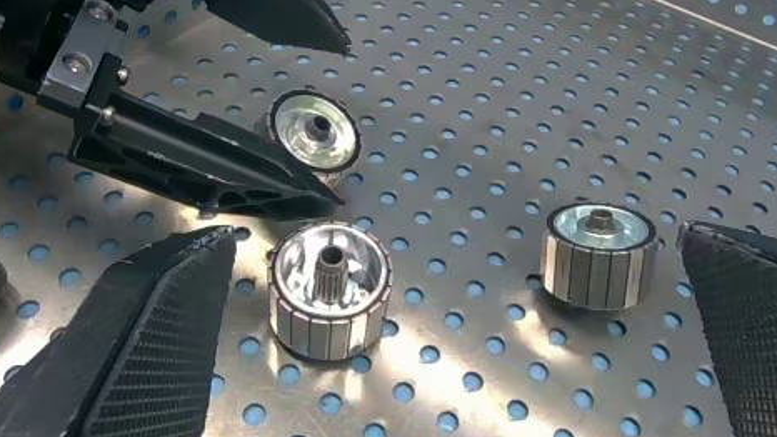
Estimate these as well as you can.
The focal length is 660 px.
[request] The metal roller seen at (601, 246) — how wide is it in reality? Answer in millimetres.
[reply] approx. 35 mm
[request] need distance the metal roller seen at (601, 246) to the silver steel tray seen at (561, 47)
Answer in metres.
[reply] approx. 0.156 m
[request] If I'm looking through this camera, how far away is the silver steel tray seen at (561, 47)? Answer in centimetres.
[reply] approx. 34.5 cm
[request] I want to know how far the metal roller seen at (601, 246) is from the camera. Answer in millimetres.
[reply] approx. 219 mm
